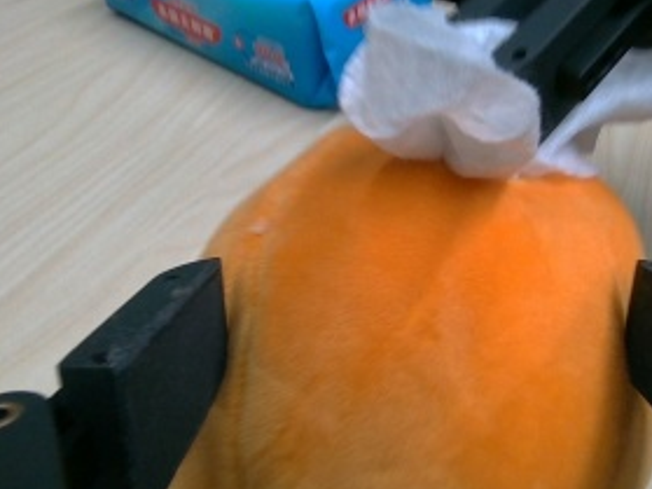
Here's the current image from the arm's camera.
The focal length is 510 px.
(1) Looking at this photo, what's the depth of the spot at pixel (188,466) (mm)?
Solution: 88 mm
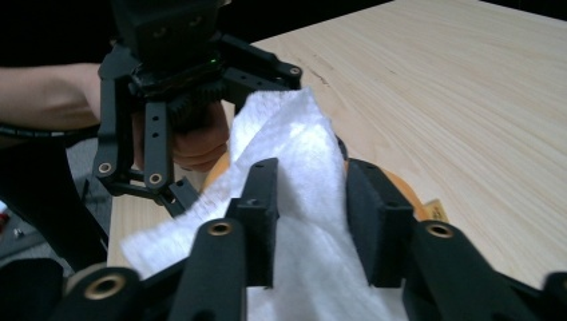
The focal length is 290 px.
(2) Looking at this photo, what's the depth of the spot at pixel (246,91) (mm)?
Solution: 167 mm
